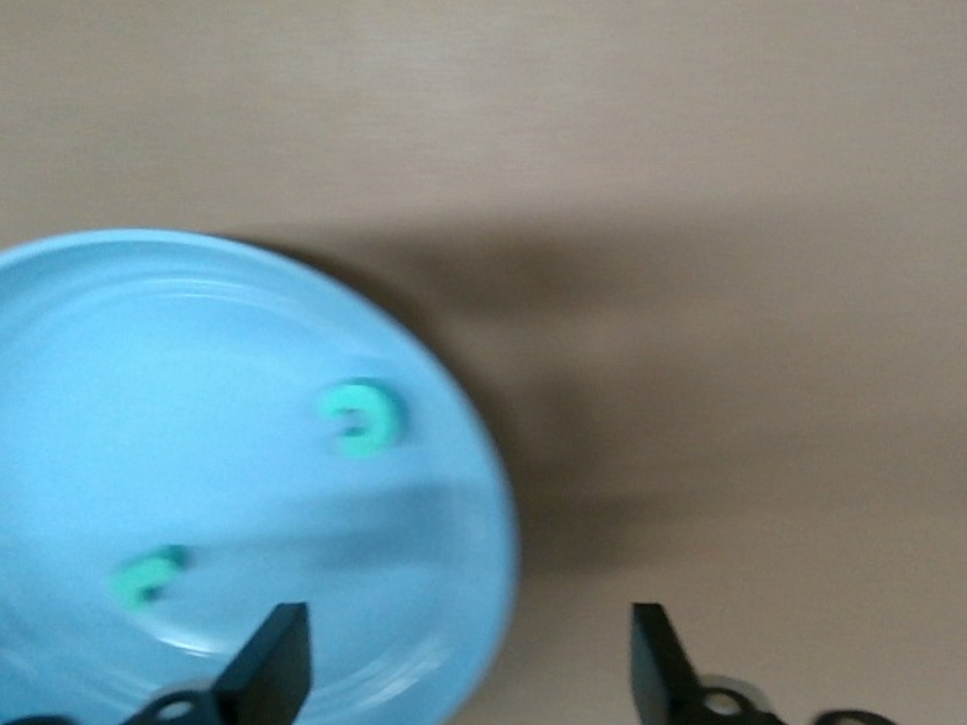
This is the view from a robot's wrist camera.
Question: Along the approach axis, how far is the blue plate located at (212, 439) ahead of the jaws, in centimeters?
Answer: 4.5 centimeters

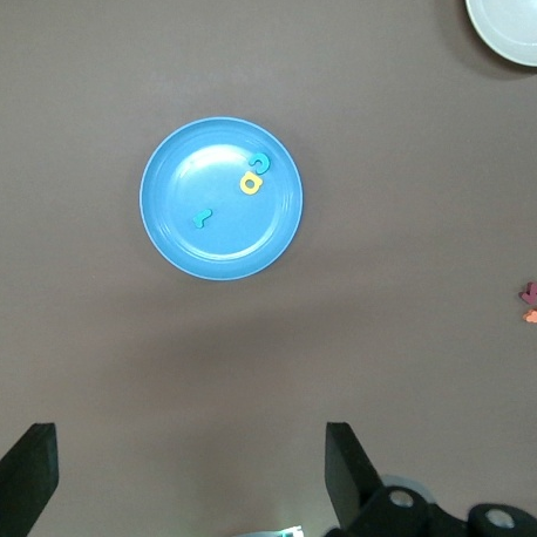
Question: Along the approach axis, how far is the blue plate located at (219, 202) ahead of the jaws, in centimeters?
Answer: 41.3 centimeters

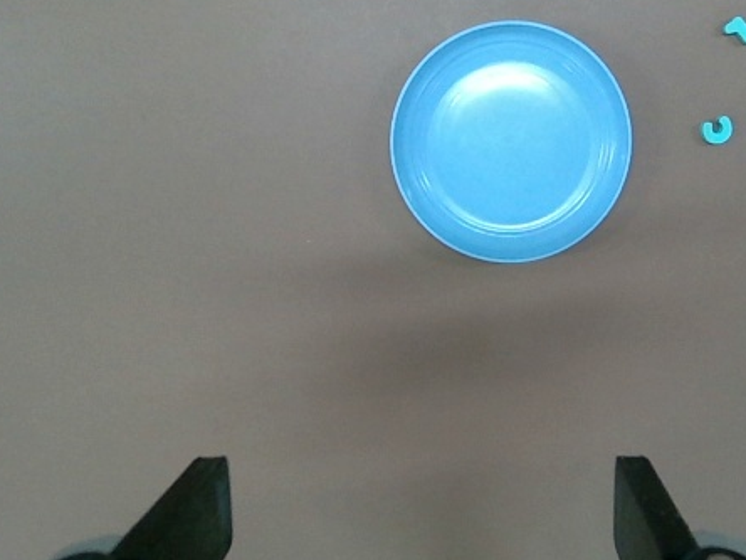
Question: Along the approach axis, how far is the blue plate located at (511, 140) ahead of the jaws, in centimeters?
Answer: 39.4 centimeters

